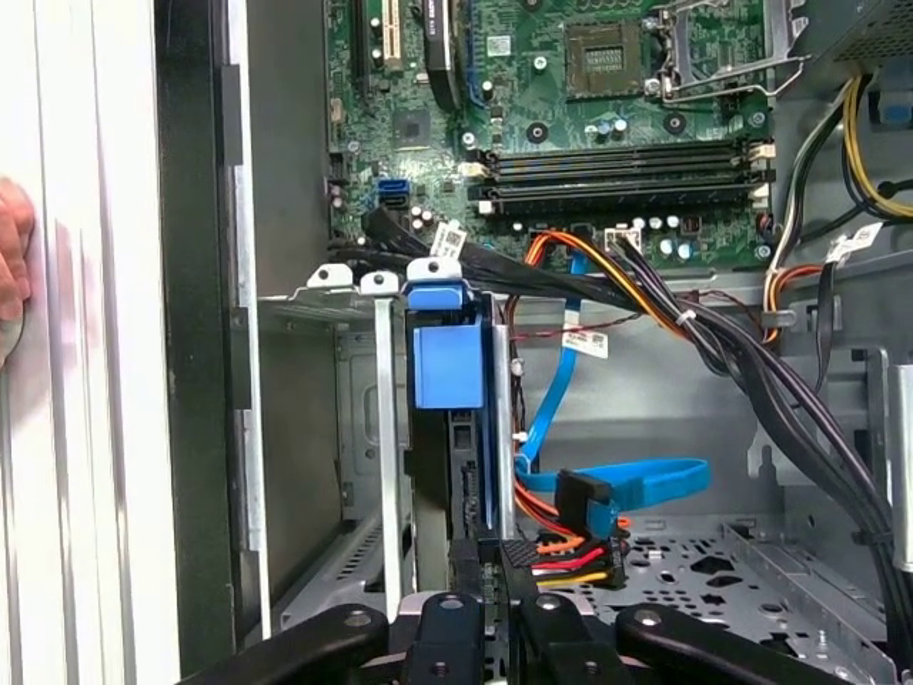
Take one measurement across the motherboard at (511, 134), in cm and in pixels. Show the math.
True size ≈ 24.4 cm
Opposite edges: (330, 134), (771, 134)
Size in the image = 771 - 330 = 441 px
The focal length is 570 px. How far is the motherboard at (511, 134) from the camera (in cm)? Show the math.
Depth = focal length × true size / size in the image = 570 × 24.4 / 441 = 31.5 cm
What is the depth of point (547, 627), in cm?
10.4
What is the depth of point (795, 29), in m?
0.278
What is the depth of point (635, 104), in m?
0.312
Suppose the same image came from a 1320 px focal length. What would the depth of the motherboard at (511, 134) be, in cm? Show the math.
Depth = focal length × true size / size in the image = 1320 × 24.4 / 441 = 73.0 cm
